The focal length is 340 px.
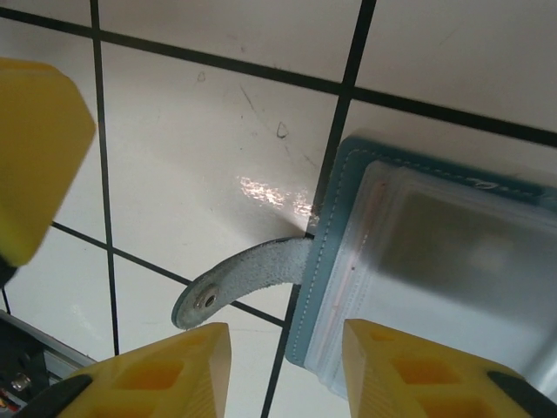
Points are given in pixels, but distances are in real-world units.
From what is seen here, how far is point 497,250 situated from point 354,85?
0.208ft

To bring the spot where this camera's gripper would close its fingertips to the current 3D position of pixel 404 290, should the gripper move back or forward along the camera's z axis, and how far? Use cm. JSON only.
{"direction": "forward", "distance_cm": 1.9}

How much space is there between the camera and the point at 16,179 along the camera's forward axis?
6.1 cm

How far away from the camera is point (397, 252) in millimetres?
108

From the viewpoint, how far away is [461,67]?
0.092m

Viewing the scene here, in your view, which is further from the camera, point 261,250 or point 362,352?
point 261,250

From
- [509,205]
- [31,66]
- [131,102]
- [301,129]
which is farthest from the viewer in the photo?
[131,102]

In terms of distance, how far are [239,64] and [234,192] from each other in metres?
0.047

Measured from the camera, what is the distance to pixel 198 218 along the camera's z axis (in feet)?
0.482

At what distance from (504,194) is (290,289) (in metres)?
0.084

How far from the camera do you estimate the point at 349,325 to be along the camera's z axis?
0.279 feet

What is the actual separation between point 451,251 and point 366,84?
0.183 feet

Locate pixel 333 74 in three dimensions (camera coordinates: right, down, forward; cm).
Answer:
(1.7, -4.2, 10.5)

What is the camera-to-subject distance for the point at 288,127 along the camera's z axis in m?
0.117

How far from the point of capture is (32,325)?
0.795ft

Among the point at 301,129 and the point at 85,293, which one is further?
the point at 85,293

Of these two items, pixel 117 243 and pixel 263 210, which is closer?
pixel 263 210

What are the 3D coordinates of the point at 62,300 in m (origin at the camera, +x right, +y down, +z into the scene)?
(-0.136, 0.056, 0.215)

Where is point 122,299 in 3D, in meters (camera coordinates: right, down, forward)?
(-0.087, 0.048, 0.190)

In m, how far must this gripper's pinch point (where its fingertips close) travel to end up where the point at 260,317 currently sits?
0.065

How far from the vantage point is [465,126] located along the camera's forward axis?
0.097 metres

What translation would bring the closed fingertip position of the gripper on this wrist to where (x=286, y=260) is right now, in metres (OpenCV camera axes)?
(0.001, -0.016, 0.038)

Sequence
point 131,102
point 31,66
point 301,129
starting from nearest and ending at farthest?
point 31,66 < point 301,129 < point 131,102

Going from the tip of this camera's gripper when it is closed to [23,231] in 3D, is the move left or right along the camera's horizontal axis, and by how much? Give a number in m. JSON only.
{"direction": "left", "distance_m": 0.049}

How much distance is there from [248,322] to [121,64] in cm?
12.1

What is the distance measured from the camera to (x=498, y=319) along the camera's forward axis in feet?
0.345

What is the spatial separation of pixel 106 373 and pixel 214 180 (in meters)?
0.084
